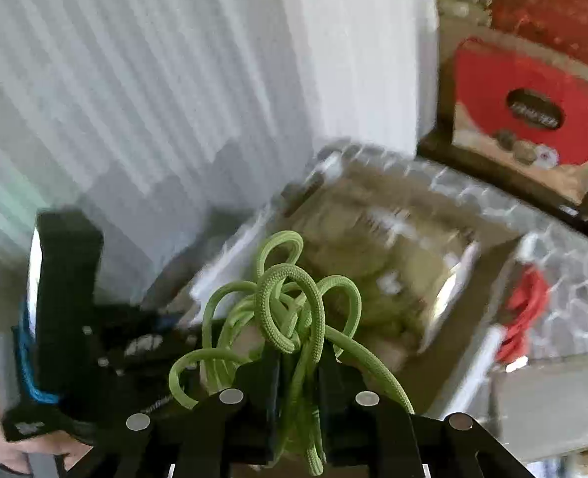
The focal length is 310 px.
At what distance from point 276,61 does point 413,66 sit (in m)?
0.243

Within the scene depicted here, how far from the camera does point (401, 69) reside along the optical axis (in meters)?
0.413

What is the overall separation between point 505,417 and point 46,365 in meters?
0.286

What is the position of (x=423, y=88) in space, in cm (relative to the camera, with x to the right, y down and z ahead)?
(27.2, -32.5, 55.3)

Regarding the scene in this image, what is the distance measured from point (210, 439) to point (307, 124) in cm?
39.9

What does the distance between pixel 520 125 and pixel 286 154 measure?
447 mm

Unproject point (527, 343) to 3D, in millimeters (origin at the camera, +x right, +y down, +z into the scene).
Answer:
(182, 78, 177)

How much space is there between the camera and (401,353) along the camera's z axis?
174 millimetres

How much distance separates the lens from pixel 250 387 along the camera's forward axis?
0.267 feet

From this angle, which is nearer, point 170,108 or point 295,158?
point 170,108

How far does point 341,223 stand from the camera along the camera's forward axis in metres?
0.210

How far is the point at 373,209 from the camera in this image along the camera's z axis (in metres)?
0.205

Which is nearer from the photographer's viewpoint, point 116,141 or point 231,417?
point 231,417

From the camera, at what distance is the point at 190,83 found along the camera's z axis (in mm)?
360

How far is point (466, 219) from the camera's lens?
0.656 ft

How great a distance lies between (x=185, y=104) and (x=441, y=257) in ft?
1.225

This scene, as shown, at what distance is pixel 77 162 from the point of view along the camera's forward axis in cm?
33.5

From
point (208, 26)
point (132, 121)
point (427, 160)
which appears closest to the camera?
point (208, 26)

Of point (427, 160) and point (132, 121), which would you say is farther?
point (427, 160)

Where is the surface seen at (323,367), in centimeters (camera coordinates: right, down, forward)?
(0.9, 4.1, 9.0)

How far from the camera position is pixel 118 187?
1.327 feet

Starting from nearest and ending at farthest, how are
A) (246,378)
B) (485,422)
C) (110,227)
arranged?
(246,378), (485,422), (110,227)

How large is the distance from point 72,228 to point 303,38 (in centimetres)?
30.8
